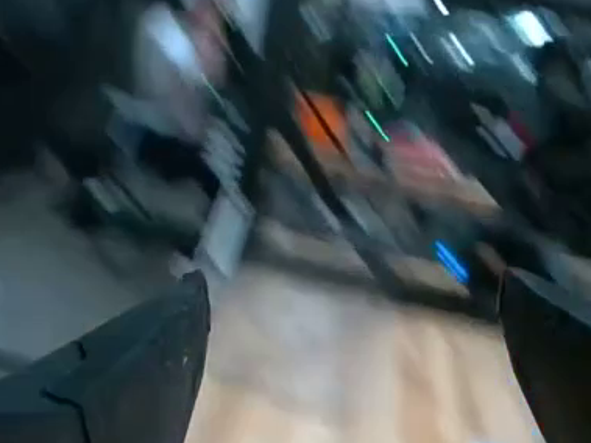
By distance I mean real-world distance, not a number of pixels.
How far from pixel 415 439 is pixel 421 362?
0.450 feet

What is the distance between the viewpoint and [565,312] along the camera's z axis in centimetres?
8.1

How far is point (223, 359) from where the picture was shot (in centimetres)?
51.4

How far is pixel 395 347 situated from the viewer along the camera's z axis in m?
0.608

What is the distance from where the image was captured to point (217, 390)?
46.9 cm

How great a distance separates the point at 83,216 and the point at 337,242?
38.1cm

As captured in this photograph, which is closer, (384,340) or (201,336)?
(201,336)

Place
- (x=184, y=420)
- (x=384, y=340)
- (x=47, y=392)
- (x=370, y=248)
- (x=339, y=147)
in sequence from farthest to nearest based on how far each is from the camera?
1. (x=339, y=147)
2. (x=370, y=248)
3. (x=384, y=340)
4. (x=184, y=420)
5. (x=47, y=392)

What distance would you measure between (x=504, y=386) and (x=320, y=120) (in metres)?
1.535

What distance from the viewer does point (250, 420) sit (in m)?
0.439

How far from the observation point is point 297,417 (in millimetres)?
453

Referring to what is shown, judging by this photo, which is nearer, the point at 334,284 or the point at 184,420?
the point at 184,420

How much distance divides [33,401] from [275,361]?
484mm

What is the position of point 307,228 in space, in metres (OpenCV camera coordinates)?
(0.018, 0.009, 0.716)

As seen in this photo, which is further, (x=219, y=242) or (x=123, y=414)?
(x=219, y=242)

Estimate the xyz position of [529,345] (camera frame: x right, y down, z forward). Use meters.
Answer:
(0.043, 0.023, 0.092)

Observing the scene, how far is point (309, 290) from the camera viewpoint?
2.325 ft

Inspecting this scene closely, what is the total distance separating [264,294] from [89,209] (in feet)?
0.995

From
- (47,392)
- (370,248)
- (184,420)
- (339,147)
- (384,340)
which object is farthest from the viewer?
(339,147)

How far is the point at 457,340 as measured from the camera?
2.139 feet

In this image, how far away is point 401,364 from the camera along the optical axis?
57.1 cm

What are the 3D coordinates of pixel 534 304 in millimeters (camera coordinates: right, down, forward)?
(43, 15, 90)

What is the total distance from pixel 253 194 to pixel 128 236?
0.213 meters
